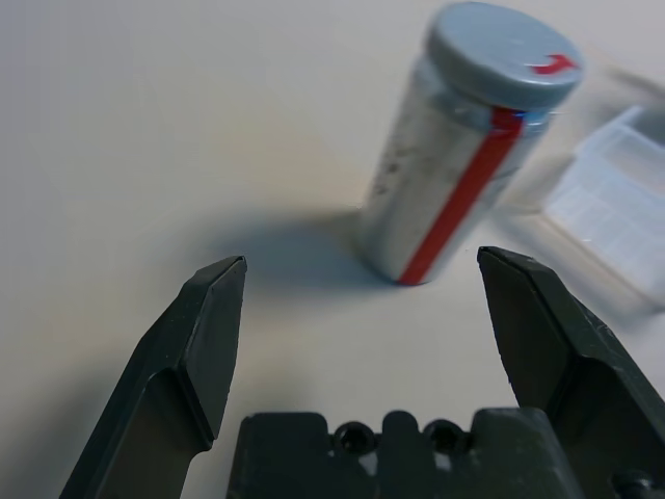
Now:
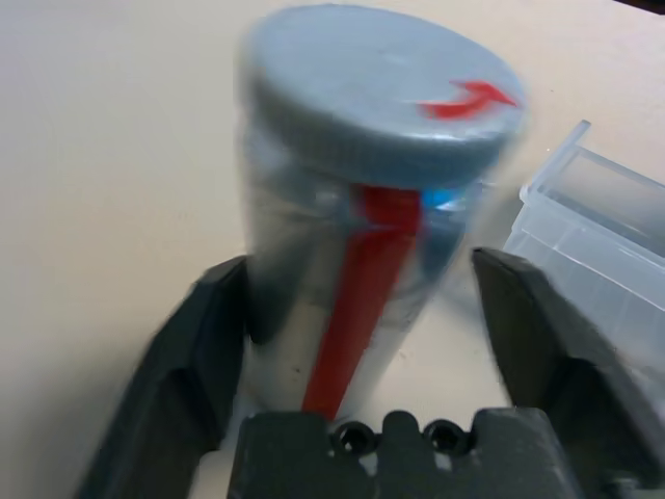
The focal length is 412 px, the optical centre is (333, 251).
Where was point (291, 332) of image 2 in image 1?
[409, 208]
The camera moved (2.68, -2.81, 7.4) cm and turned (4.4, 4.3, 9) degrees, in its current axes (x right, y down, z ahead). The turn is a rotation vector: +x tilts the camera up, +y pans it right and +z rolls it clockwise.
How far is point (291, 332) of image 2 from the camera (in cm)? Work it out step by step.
In image 1: (409, 208)
Lens distortion: small
Corrected for the turn = (409, 208) rotated by (-4.4, -4.3, -9) degrees = (372, 231)
Disparity in y = 231 - 332 = -101 px
Pixels from centre = 231 - 251 = -20 px
Depth = (focal length · move down - pixels from centre · move ahead) / disparity = (412 · (-2.81) - (-20) · 7.4) / (-101) = (-1157.72 - (-148)) / (-101) = -1009.72 / (-101) = 10.0 cm
